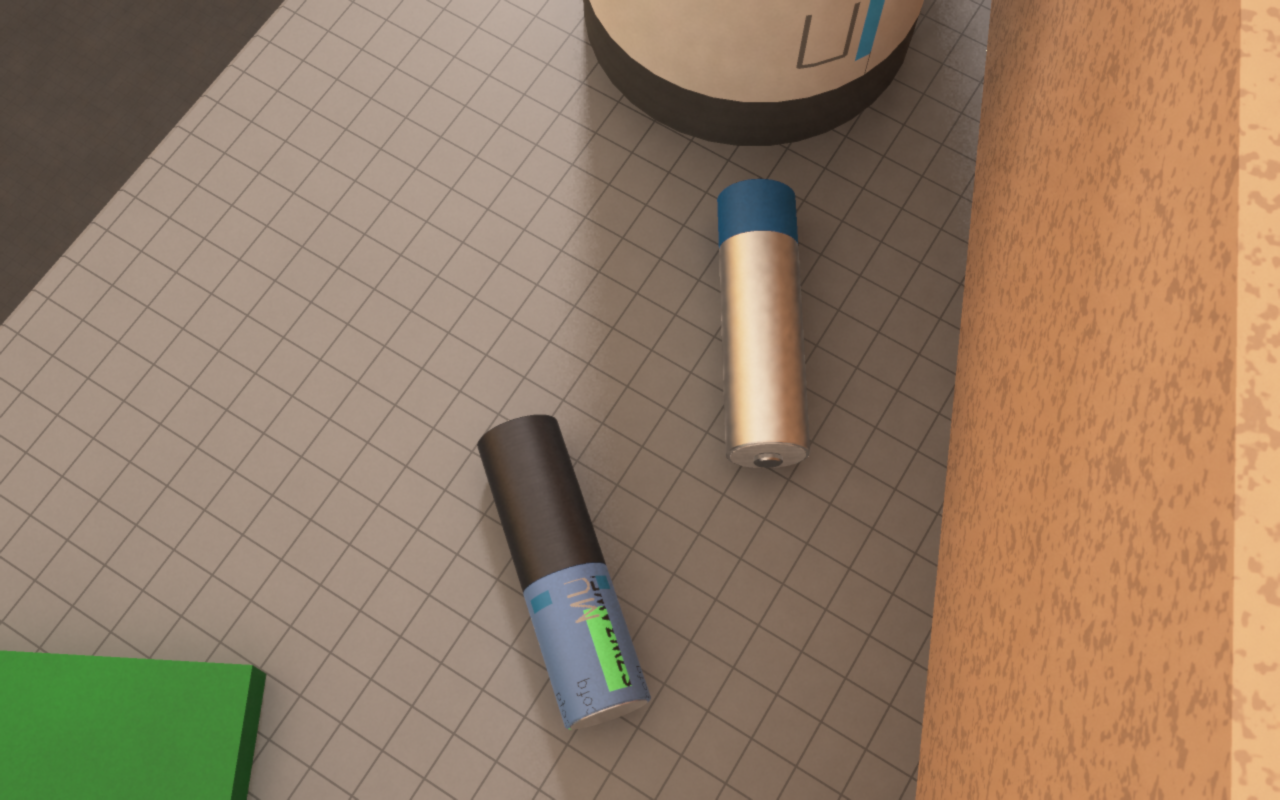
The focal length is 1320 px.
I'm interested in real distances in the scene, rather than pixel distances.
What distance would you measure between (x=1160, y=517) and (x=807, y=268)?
13.1cm

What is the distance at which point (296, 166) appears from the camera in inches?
9.91

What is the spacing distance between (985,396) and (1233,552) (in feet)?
0.348

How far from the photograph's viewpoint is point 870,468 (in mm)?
230

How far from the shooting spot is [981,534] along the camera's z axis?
0.193 meters

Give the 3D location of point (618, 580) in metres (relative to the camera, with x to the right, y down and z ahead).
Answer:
(-0.004, 0.031, 0.223)

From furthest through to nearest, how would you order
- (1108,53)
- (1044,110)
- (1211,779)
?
(1044,110) → (1108,53) → (1211,779)

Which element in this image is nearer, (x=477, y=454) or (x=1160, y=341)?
(x=1160, y=341)

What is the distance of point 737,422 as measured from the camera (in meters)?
0.221

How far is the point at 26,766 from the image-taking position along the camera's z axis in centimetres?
20.3

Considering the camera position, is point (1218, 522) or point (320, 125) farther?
point (320, 125)

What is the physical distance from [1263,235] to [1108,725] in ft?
0.154

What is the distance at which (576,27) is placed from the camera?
0.263 meters

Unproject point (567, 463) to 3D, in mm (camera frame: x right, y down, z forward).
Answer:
(-12, 11, 219)

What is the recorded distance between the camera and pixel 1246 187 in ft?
0.372

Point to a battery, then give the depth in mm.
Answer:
(562, 572), 209 mm

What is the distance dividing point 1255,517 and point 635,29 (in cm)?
15.9

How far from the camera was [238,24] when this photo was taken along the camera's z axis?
1248 mm
